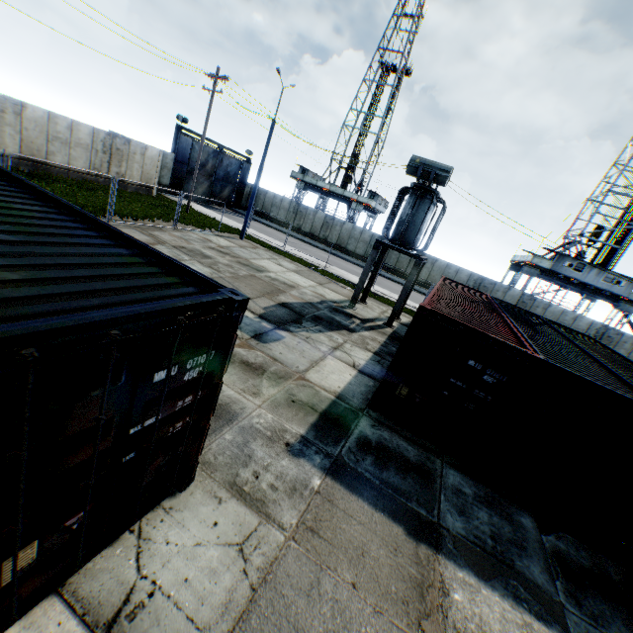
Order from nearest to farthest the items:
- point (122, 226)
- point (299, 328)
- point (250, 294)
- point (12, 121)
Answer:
1. point (299, 328)
2. point (250, 294)
3. point (122, 226)
4. point (12, 121)

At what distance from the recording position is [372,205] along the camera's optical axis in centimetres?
4359

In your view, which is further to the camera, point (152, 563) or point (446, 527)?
point (446, 527)

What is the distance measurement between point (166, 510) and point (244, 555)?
1173mm

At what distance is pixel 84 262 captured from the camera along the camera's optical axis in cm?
324

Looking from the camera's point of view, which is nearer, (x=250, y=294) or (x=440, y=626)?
(x=440, y=626)

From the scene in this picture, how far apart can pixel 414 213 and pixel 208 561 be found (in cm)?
1406

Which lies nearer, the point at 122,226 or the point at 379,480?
the point at 379,480

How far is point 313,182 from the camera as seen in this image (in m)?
45.7

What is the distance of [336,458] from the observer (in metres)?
6.15

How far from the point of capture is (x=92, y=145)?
66.5 feet

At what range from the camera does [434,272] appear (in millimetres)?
33250

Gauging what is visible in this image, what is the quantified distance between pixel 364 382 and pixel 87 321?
26.7ft

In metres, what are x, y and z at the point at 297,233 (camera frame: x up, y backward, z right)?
(10.00, -38.31, -2.33)

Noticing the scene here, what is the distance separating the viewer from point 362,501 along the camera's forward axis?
17.8 feet

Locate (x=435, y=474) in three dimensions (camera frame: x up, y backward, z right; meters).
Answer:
(-3.38, -6.77, 2.55)

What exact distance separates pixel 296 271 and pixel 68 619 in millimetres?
17641

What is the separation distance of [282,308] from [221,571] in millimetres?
9619

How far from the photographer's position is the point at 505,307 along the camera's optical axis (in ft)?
50.7

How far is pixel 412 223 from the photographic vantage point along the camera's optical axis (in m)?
14.3

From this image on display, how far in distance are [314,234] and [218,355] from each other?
35.7m

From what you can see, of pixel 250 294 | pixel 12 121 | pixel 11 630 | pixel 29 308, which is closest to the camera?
pixel 29 308

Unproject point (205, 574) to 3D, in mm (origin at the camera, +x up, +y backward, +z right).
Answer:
(-2999, -3684, -1295)
